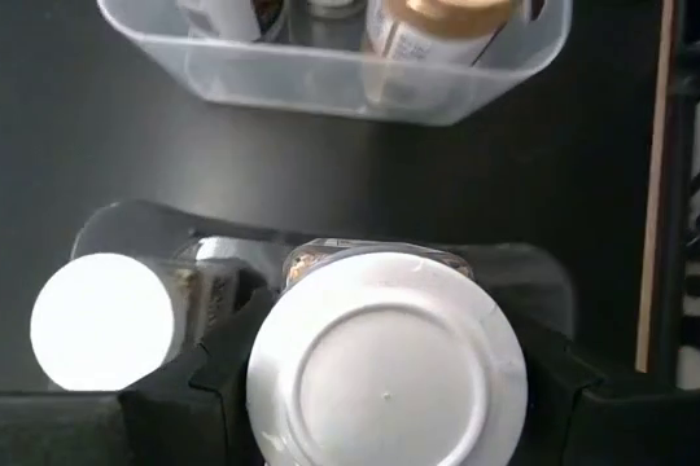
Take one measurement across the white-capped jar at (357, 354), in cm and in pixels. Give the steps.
True span ≈ 4.4 cm
Endpoints: (250, 354), (523, 354)
Span in the image = 523 − 250 = 273 px
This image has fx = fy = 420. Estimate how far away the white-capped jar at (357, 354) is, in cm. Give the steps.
Depth = focal length × true span ÷ span in the image = 420 × 4.4 ÷ 273 = 6.8 cm
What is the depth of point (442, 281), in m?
0.069
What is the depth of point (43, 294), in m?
0.130
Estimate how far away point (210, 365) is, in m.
0.065
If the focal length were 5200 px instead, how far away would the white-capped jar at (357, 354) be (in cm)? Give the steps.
Depth = focal length × true span ÷ span in the image = 5200 × 4.4 ÷ 273 = 83.8 cm
